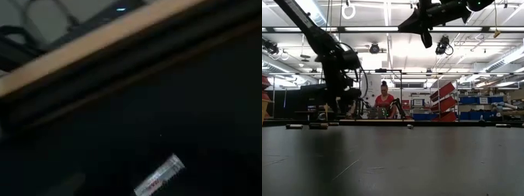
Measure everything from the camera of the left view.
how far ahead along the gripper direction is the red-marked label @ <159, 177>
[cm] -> 4 cm.
